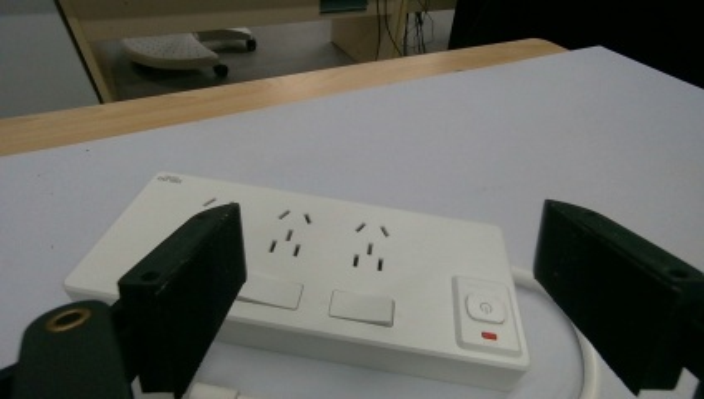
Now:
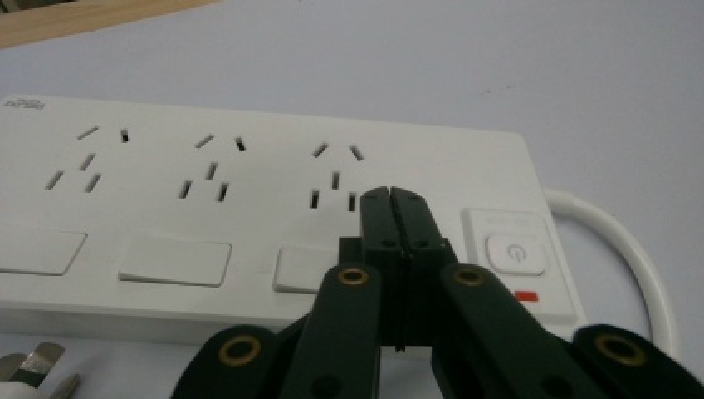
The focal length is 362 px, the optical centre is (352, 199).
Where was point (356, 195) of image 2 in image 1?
[383, 260]
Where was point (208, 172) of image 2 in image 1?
[287, 236]
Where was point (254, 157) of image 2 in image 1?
[317, 228]
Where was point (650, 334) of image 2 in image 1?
[583, 378]
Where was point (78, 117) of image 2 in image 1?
[203, 191]
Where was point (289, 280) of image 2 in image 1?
[338, 310]
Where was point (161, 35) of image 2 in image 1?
[245, 127]
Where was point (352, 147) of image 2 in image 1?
[382, 227]
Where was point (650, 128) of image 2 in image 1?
hidden
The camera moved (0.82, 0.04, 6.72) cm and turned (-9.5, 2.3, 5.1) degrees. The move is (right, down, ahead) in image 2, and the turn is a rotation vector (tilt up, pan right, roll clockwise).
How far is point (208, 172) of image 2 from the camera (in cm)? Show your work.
Same point in image 1: (287, 236)
Lens distortion: small
With the camera's turn undone = (287, 236) rotated by (9.5, -2.3, -5.1) degrees = (273, 182)
Parallax in x = 273 - 208 = 65 px
Pixels from centre = 273 - 352 = -79 px
Depth = (focal length × move right - pixels from centre × move ahead) / parallax = (362 × 0.82 - (-79) × 6.72) / 65 = (296.84 - (-530.88)) / 65 = 827.72 / 65 = 12.7 cm
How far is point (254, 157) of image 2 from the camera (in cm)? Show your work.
Same point in image 1: (317, 228)
Lens distortion: small
With the camera's turn undone = (317, 228) rotated by (9.5, -2.3, -5.1) degrees = (302, 172)
Parallax in x = 302 - 254 = 48 px
Pixels from centre = 302 - 352 = -50 px
Depth = (focal length × move right - pixels from centre × move ahead) / parallax = (362 × 0.82 - (-50) × 6.72) / 48 = (296.84 - (-336)) / 48 = 632.84 / 48 = 13.2 cm
